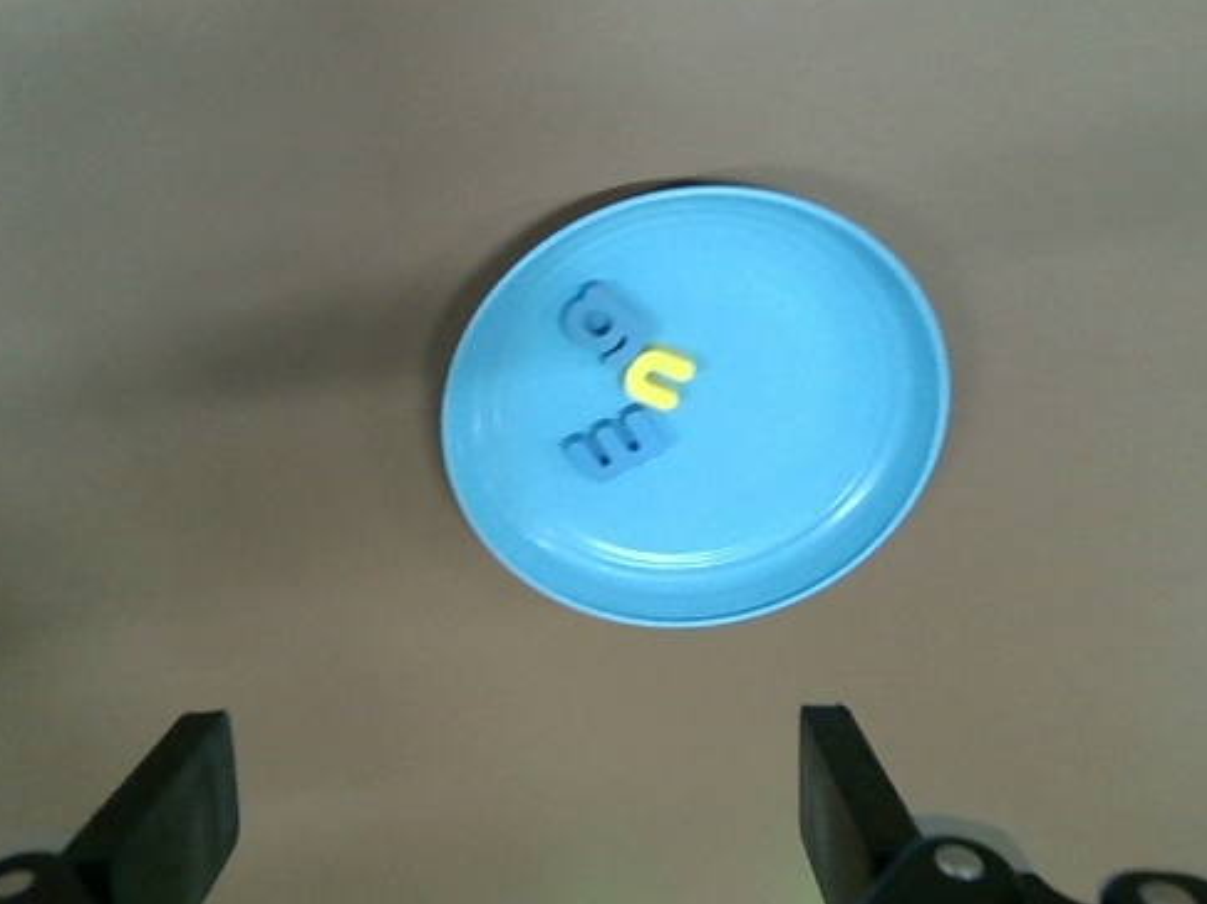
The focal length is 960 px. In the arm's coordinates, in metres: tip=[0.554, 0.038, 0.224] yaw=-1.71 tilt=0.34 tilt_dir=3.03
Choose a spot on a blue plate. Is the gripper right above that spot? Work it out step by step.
Blue plate: at (702, 392)
Spot straight below the gripper: (539, 277)
Gap right in the image ≈ 0.064 m
Gap up in the image ≈ -0.055 m
Image right, in the arm's axes = (cos(yaw), sin(yaw)) = (cos(-1.71), sin(-1.71)) = (-0.139, -0.990)
Image up, in the arm's axes = (-sin(yaw), cos(yaw)) = (0.990, -0.139)
Move = gap right · image right + gap up · image up = 0.064 · (-0.139, -0.990) + (-0.055) · (0.990, -0.139) = (-0.063, -0.056) m
Goal = tip + move = (0.554, 0.038) + (-0.063, -0.056) = (0.491, -0.018) m
Distance to move = √((-0.063)² + (-0.056)²) = 0.084 m
Lined up (within 0.02 m)? 0.084 ≥ 0.02, so no
